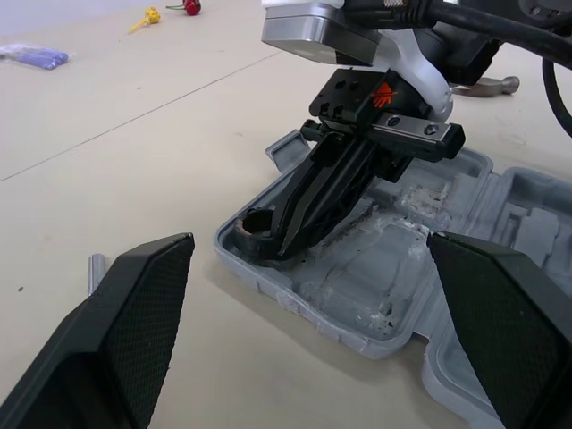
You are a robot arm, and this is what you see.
How far is the tool case @ x=375, y=296 from where the picture was taken? No need to be exact.
0.19 m
Work out how far the surface at x=543, y=248 is from the camera's viewpoint. No need to be exact.
0.21 m
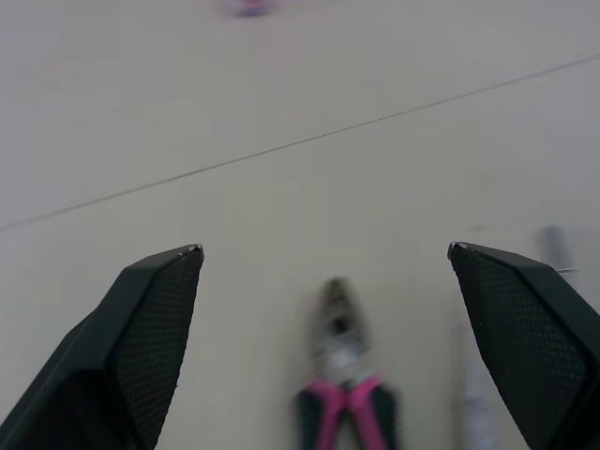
How far is the surface at x=239, y=167 from where the picture was taken? No need to be exact.
0.27 m
Work out how far the pliers @ x=341, y=394 is from the camera's viewpoint. No need to be exact.
0.17 m
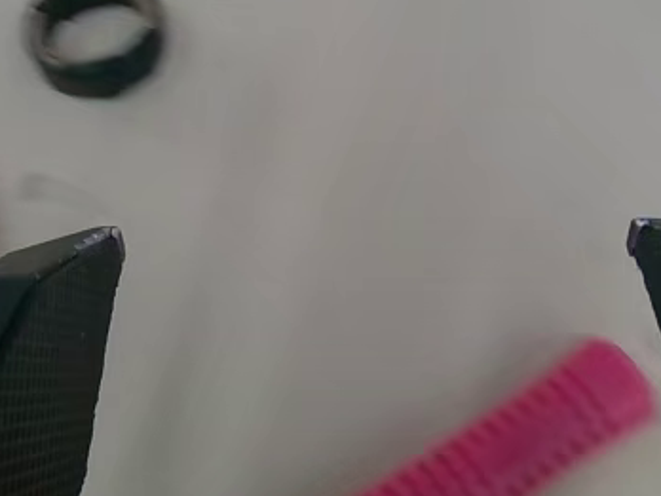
How far is the surface at x=658, y=223 from where the picture was taken? No need to be exact.
0.10 m
Work out how far the surface at x=40, y=457 is from the camera's viewpoint. No need to be exact.
0.07 m
